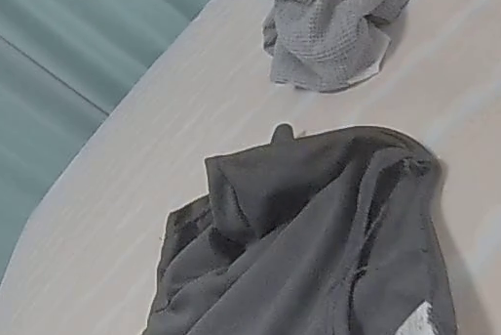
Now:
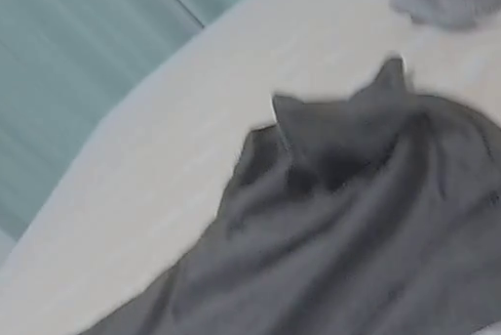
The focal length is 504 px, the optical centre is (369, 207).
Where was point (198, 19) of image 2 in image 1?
[102, 108]
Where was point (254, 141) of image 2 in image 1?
[176, 224]
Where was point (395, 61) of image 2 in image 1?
[285, 128]
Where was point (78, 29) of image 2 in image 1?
out of view
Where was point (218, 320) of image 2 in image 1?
out of view
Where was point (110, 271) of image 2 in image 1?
out of view
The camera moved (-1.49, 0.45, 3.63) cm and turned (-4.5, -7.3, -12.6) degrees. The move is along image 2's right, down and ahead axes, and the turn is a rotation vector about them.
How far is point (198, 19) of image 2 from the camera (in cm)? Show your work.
In image 1: (102, 108)
Lens distortion: too large to triangulate
Estimated depth ≈ 158.5 cm
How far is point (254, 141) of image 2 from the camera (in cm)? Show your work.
In image 1: (176, 224)
Lens distortion: too large to triangulate
Estimated depth ≈ 33.2 cm
